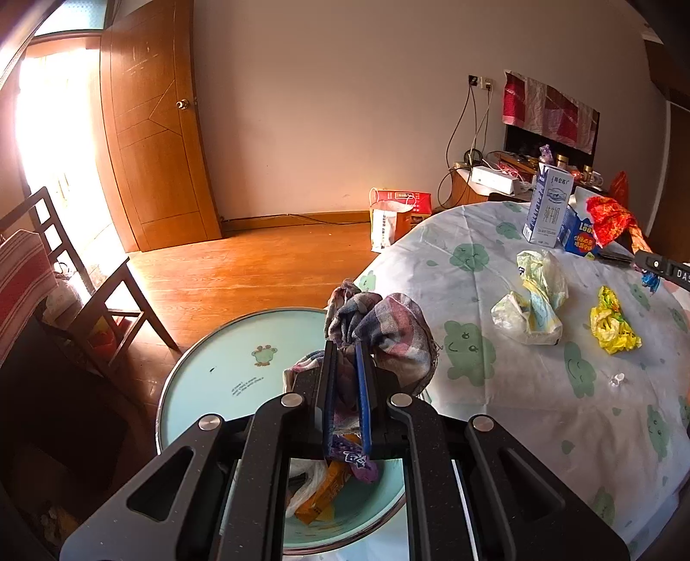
The segment joining the basin near (207, 345) and the checked cloth near (388, 328) has a length of 7.7 inches.
Measured point to point, pixel (497, 284) and the pale bag near (535, 298) are 2.2 inches apart.
The distance from the camera to the basin near (207, 345) comes out to 9.2 inches.
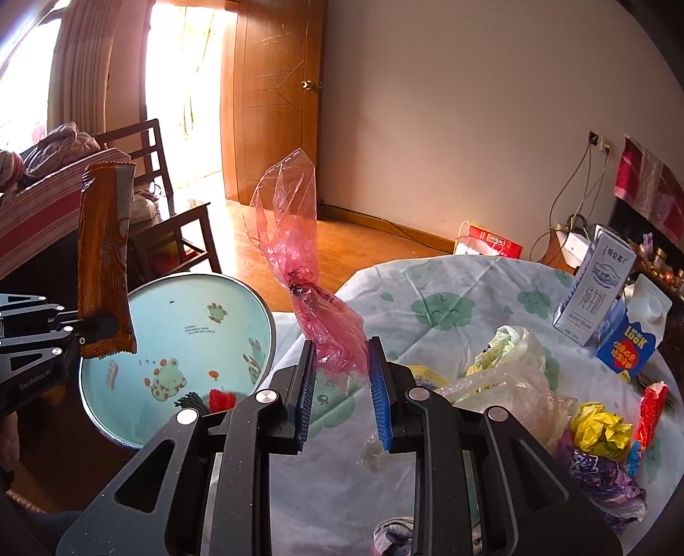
The segment joining the pink plastic bag near (299, 257) and pixel (433, 322) has a length of 6.2 inches.
Measured point to point, pixel (313, 99) and pixel (489, 201) are 50.1 inches apart.
The distance from the camera to the pink plastic bag near (299, 257) comes out to 5.2 inches.
